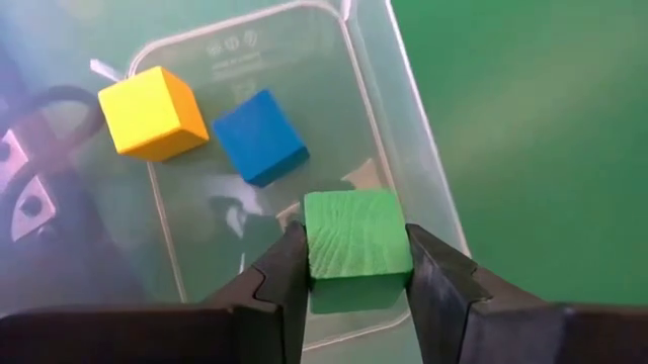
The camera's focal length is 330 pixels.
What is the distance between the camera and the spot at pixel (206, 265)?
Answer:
Close to 174 millimeters.
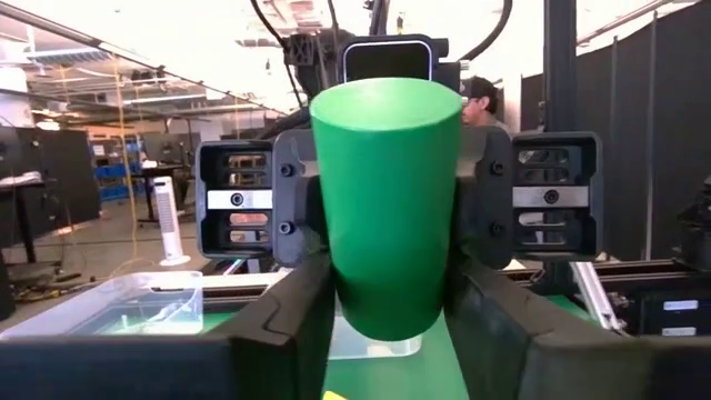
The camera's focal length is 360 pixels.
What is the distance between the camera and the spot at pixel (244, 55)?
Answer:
Close to 4749 millimeters.
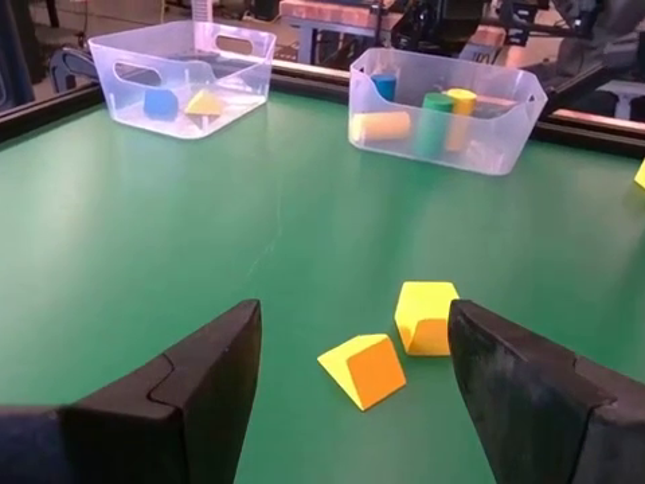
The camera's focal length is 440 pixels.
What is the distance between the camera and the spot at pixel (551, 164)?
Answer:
Close to 496 millimeters.
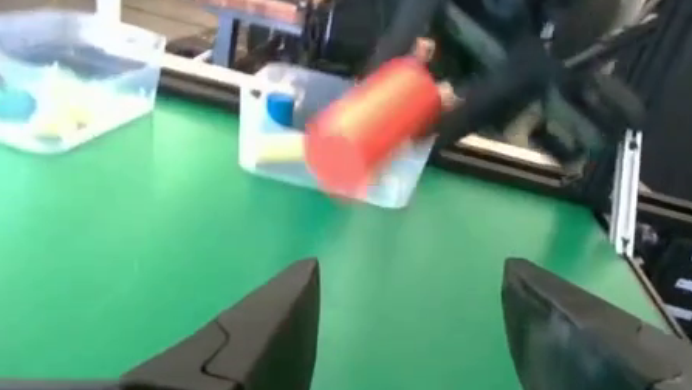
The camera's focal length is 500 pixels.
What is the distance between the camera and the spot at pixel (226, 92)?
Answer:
Close to 669 millimeters.
